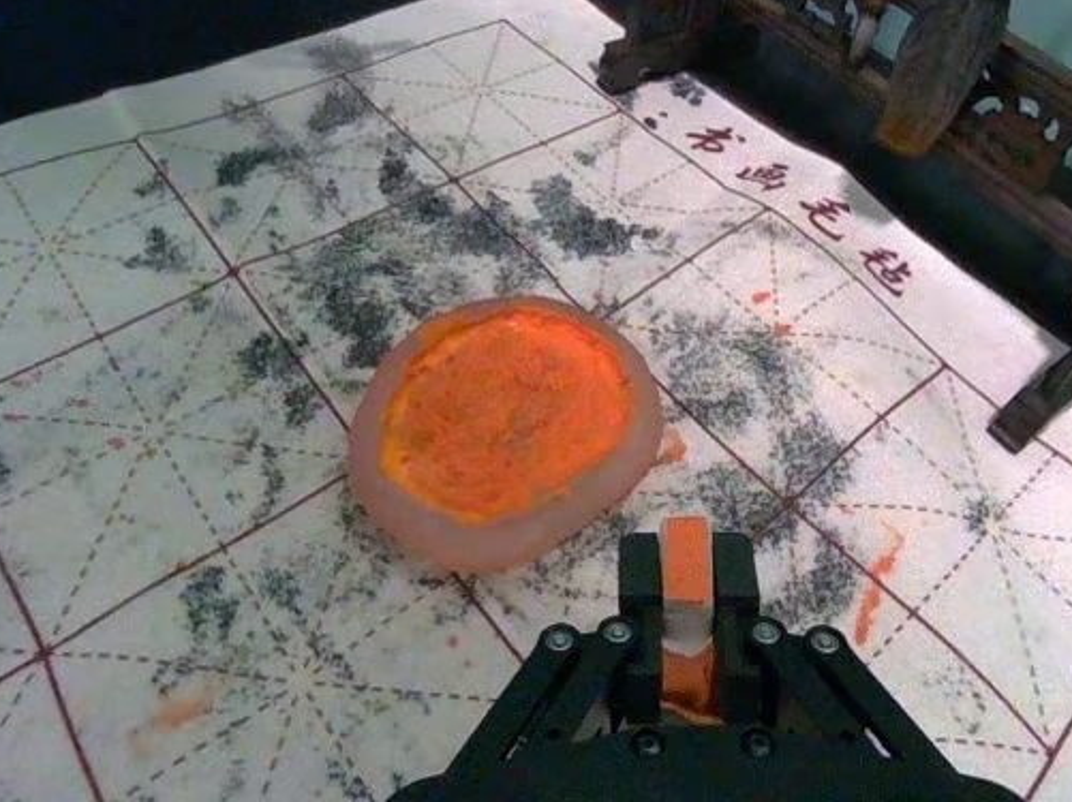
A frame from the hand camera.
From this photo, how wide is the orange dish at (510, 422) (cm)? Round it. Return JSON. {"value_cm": 10}
